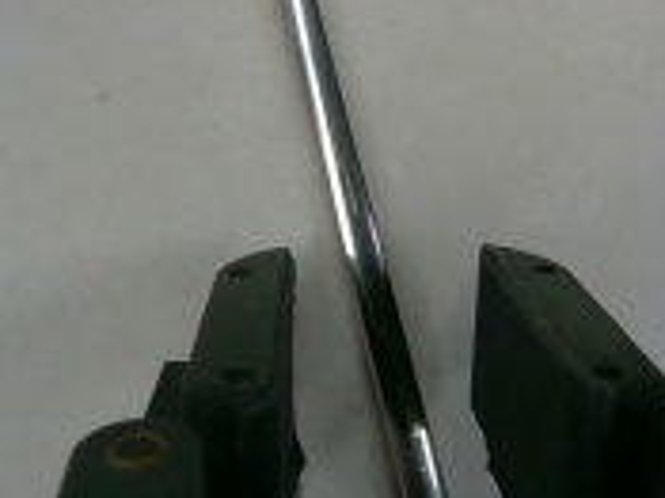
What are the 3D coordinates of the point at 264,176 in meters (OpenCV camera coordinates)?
(-0.010, -0.010, 0.117)

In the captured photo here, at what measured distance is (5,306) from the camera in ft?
0.38

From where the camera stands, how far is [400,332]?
4.66 inches

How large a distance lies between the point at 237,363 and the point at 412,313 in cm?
4.8

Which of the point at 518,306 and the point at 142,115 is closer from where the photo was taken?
the point at 518,306

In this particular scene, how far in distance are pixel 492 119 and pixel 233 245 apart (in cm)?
4.1

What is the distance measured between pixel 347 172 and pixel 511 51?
0.097ft

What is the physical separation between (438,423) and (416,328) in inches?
0.56

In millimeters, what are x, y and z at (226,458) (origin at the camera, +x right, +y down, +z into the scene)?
(-9, 18, 70)

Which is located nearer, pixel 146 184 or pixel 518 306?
pixel 518 306

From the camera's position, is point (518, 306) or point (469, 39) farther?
point (469, 39)

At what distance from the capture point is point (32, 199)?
11.4 cm

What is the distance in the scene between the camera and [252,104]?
117mm

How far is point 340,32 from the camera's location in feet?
0.39

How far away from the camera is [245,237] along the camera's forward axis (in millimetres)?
117

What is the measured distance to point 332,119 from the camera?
0.12 m

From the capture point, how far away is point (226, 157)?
0.382 feet

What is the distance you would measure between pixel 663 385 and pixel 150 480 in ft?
0.15

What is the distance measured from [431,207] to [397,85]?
0.02 m

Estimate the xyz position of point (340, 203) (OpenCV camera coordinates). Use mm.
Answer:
(1, -6, 117)

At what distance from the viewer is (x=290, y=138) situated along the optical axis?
0.12 meters
